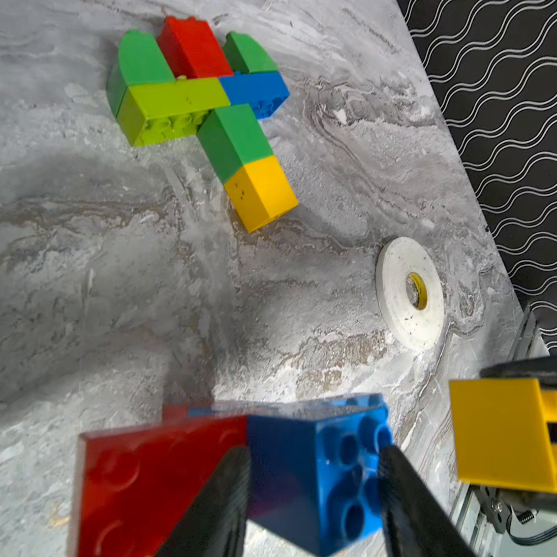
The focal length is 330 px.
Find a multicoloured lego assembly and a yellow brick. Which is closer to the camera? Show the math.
Multicoloured lego assembly: pixel (185, 87), depth ≈ 20.8 cm
Yellow brick: pixel (261, 193), depth ≈ 23.0 cm
Compare the depths: 20.8 < 23.0
Answer: multicoloured lego assembly
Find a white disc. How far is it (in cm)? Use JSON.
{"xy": [405, 263], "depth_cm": 37.2}
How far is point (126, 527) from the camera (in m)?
0.09
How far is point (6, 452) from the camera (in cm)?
14.4
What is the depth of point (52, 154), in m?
0.18
